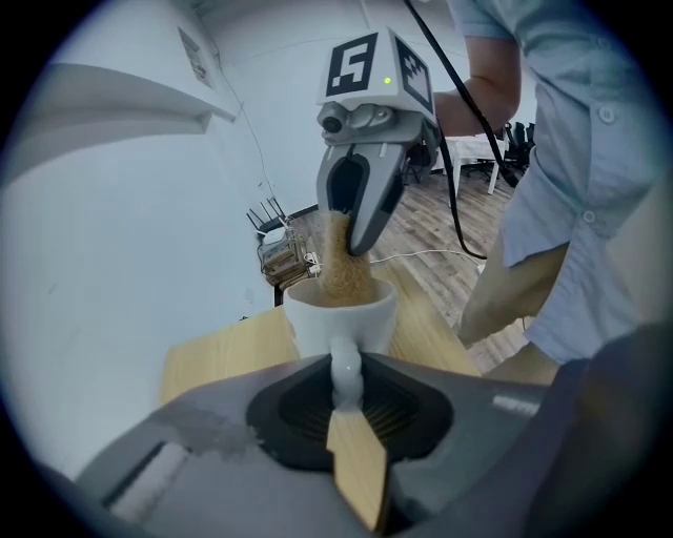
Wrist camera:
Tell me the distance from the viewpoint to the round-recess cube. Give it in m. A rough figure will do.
round-recess cube not found
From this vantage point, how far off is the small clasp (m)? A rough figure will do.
not in the image
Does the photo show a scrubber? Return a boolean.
true
